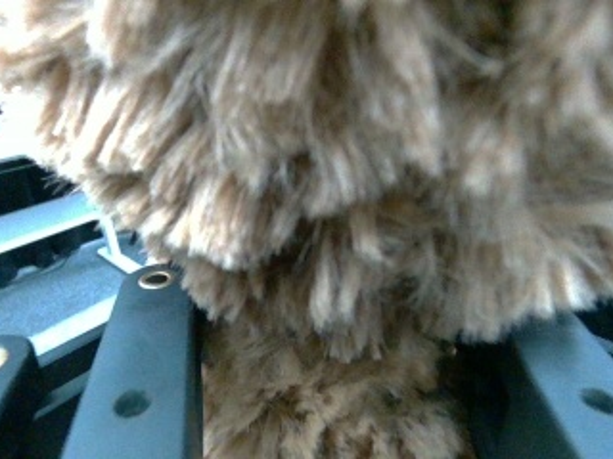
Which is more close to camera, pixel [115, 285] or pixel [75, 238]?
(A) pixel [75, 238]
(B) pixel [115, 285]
B
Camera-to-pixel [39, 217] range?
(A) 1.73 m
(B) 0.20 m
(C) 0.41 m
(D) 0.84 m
A
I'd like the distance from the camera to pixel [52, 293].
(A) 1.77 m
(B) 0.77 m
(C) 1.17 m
A
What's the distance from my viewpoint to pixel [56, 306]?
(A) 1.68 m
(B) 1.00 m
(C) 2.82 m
A
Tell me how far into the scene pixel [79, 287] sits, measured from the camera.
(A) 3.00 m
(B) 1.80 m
B
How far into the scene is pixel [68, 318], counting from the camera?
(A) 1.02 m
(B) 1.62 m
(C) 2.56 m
B
